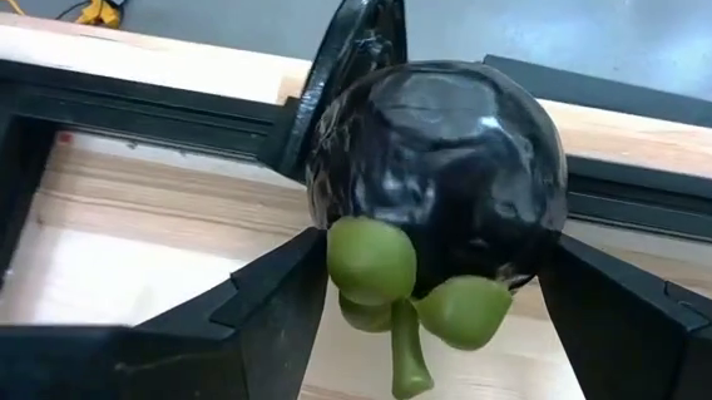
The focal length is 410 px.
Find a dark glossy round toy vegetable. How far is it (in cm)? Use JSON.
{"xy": [435, 166], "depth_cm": 8.4}
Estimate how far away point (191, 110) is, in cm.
14.5
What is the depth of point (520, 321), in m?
0.14
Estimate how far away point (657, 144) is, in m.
0.15
